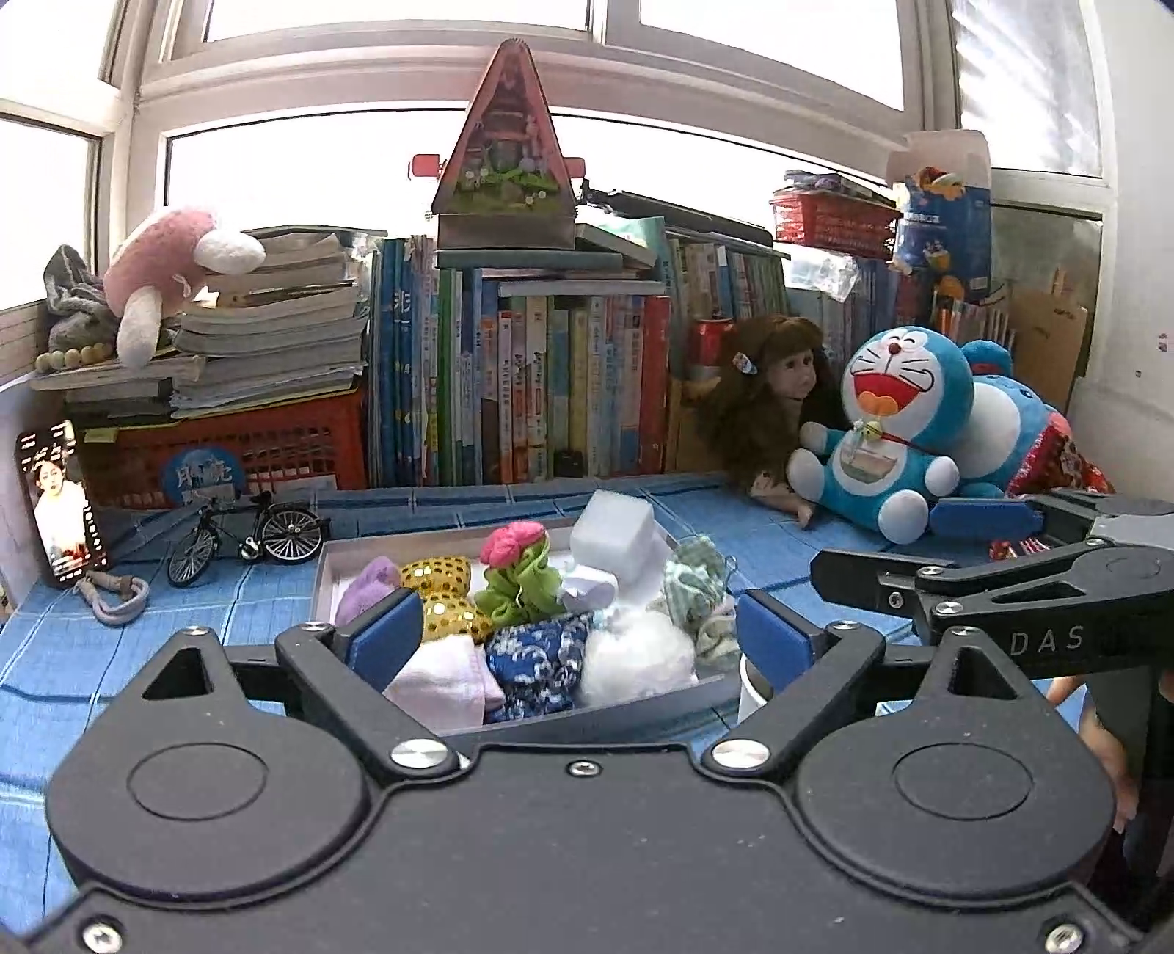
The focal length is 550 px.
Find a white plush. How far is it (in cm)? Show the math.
Pixel: (637, 657)
Edges: (584, 659), (694, 651)
Size in pixels = √((694 − 584)² + (659 − 651)²) = 110 px
Actual size ≈ 7.0 cm
Depth = focal length × actual size / size in pixels = 550 × 7.0 / 110 = 35.0 cm
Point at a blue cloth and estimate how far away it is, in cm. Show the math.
Pixel: (536, 660)
Edges: (490, 670), (582, 667)
Size in pixels = √((582 − 490)² + (670 − 667)²) = 92 px
Actual size ≈ 5.7 cm
Depth = focal length × actual size / size in pixels = 550 × 5.7 / 92 = 34.1 cm
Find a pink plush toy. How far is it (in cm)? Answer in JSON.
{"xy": [169, 256], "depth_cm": 40.1}
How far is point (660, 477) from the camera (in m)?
0.695
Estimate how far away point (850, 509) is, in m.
0.563
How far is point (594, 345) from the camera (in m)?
0.664
